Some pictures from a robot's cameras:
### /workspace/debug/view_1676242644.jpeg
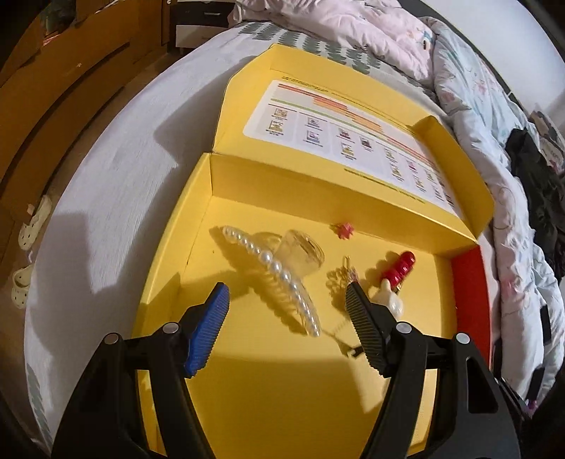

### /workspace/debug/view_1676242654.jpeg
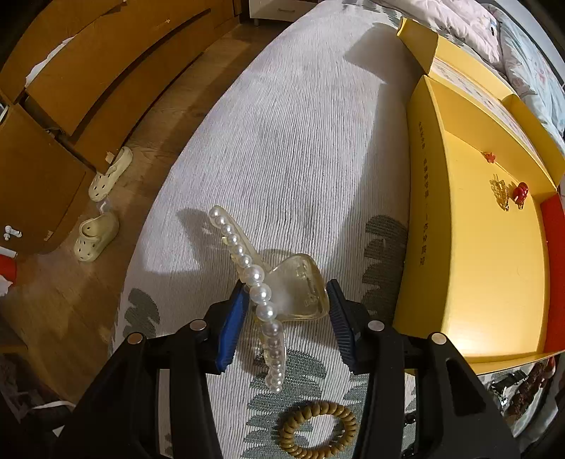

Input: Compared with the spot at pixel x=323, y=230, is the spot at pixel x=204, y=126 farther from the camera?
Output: yes
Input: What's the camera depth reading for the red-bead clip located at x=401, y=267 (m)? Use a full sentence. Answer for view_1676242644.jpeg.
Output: Judging by eye, the red-bead clip located at x=401, y=267 is 0.188 meters from the camera.
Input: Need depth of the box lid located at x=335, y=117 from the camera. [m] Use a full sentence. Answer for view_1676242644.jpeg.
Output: The box lid located at x=335, y=117 appears at a camera distance of 0.236 meters.
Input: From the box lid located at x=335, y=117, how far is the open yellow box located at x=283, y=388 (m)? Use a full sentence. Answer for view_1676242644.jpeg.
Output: distance from the box lid located at x=335, y=117 to the open yellow box located at x=283, y=388 is roughly 0.284 meters
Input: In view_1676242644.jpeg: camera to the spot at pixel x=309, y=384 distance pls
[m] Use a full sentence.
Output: The spot at pixel x=309, y=384 has a depth from the camera of 0.138 meters.
